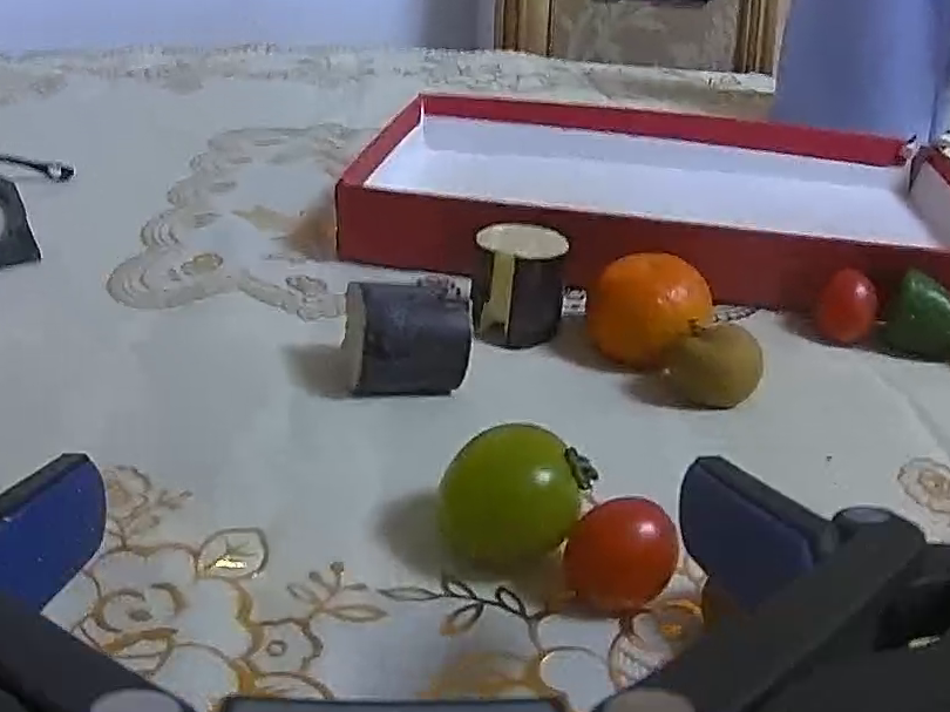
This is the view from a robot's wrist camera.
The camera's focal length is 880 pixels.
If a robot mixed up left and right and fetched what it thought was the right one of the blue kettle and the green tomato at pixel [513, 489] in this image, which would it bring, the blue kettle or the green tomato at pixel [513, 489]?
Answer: The green tomato.
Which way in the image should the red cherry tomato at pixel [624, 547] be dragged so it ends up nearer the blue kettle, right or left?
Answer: Right.
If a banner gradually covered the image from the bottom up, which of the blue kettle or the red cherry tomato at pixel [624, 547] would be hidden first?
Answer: The red cherry tomato.
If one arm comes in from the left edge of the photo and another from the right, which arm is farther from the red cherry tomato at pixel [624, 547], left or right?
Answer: Left.
